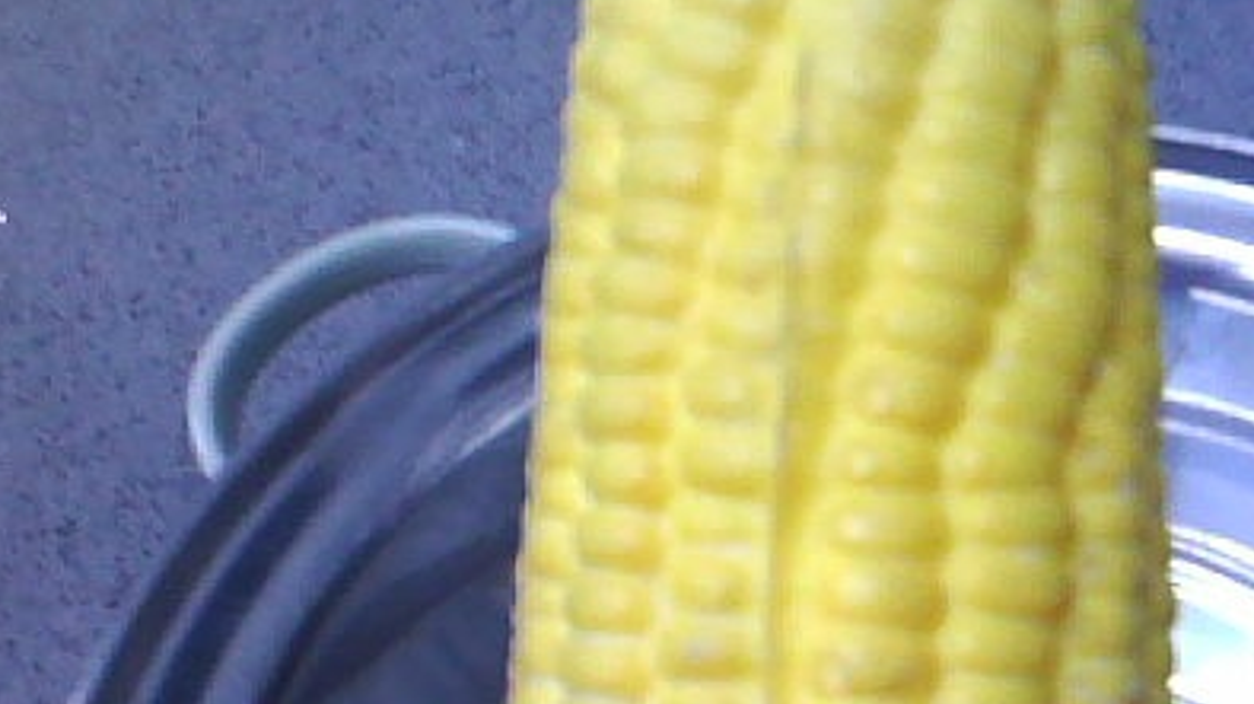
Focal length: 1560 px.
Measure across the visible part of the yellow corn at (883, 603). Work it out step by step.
Physical size ≈ 4.0 cm
Opposite edges: (521, 596), (1170, 610)
Apparent size = √((1170 - 521)² + (610 - 596)²) = 649 px
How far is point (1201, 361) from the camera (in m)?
0.26
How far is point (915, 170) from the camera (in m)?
0.09
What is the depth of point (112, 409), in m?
0.42
